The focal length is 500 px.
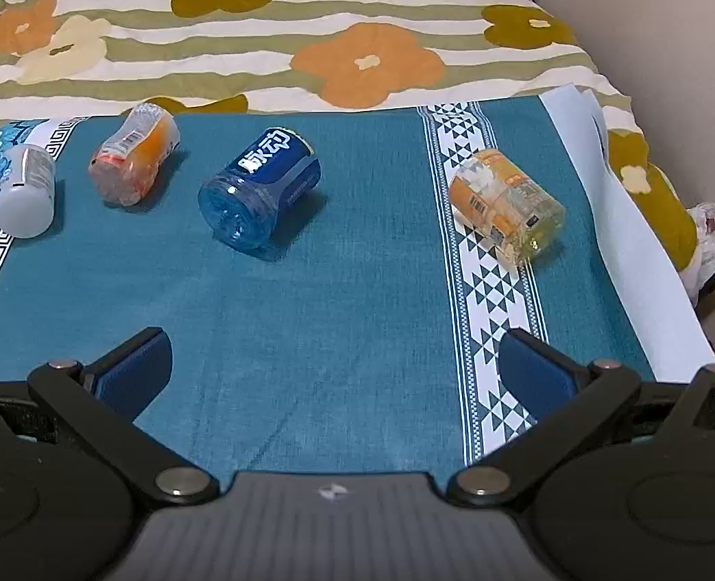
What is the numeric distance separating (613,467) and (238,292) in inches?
13.63

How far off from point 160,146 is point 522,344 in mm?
400

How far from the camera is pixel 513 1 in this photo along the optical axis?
107.6 cm

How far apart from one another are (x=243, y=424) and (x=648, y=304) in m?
0.282

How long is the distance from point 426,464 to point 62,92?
0.980m

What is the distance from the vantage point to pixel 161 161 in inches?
17.08

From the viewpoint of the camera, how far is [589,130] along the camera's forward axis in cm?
44.8

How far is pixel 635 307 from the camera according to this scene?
1.043 feet

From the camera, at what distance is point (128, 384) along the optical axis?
0.106m

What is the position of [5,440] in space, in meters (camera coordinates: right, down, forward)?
(-0.049, 0.024, 0.058)

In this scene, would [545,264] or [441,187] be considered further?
[441,187]

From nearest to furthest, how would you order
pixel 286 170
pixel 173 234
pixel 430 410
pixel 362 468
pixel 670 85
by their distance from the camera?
1. pixel 362 468
2. pixel 430 410
3. pixel 286 170
4. pixel 173 234
5. pixel 670 85

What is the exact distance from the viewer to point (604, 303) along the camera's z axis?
37.0cm

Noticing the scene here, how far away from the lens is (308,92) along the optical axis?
2.769 ft

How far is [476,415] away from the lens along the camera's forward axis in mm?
327

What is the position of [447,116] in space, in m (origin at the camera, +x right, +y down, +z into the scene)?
(0.097, -0.181, 0.511)

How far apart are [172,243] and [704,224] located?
832 millimetres

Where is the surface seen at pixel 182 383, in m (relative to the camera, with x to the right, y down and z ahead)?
(-0.119, 0.067, 0.338)

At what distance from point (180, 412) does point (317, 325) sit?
11.5cm

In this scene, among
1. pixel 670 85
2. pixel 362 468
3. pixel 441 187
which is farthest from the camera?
pixel 670 85

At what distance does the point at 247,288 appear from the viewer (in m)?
0.385

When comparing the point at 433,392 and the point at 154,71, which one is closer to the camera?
the point at 433,392

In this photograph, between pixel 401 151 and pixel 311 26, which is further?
pixel 311 26
